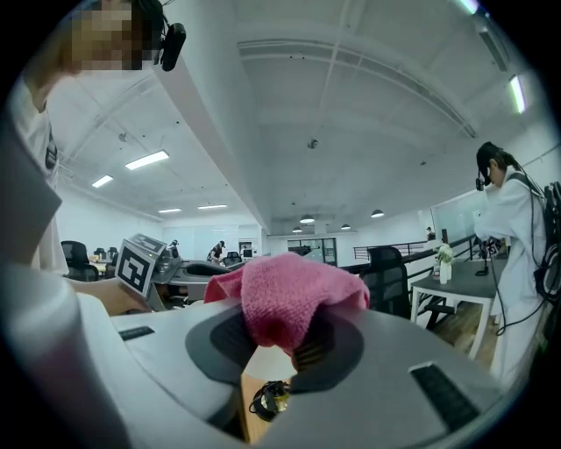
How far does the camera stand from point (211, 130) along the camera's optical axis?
0.867m

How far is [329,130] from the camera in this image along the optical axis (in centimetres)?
231.2

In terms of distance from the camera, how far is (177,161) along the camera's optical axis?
9.164ft

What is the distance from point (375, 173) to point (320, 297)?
498.1 centimetres

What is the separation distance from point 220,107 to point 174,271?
132.4cm

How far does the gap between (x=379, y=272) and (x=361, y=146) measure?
10.387ft

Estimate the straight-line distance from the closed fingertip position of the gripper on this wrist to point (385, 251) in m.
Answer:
1.119

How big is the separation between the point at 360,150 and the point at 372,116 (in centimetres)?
102.9

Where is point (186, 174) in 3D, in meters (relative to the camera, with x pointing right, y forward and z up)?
(-2.877, 3.411, 1.484)

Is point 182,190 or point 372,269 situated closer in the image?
point 372,269

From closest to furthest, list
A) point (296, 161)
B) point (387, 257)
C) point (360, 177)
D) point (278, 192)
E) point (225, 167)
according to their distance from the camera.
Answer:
1. point (387, 257)
2. point (225, 167)
3. point (296, 161)
4. point (360, 177)
5. point (278, 192)

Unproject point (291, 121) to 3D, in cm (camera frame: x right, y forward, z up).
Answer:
(20.7, 213.9, 193.2)

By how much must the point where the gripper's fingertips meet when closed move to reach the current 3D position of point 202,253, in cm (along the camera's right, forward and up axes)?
(-323.3, 489.2, -121.7)

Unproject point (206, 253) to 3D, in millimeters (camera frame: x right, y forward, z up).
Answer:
(-3084, 5027, -1230)

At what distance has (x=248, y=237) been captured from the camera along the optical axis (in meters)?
5.535

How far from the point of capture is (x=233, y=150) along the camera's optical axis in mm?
1306

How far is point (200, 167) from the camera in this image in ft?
10.702

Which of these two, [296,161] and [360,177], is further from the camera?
[360,177]

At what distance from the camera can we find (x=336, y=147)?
9.148 feet

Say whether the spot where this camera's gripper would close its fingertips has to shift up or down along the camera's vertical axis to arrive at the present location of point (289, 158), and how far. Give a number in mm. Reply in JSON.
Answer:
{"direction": "up", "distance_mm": 1728}

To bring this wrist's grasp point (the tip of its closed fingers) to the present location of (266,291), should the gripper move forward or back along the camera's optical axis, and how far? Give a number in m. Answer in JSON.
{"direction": "back", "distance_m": 0.023}

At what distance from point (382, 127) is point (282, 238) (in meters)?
5.935

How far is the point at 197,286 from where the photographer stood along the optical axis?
6.88 inches

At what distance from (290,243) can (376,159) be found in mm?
5217

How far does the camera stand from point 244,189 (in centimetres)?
201.3

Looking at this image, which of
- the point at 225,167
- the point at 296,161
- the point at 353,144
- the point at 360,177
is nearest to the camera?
the point at 225,167

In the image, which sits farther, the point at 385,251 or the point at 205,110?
the point at 385,251
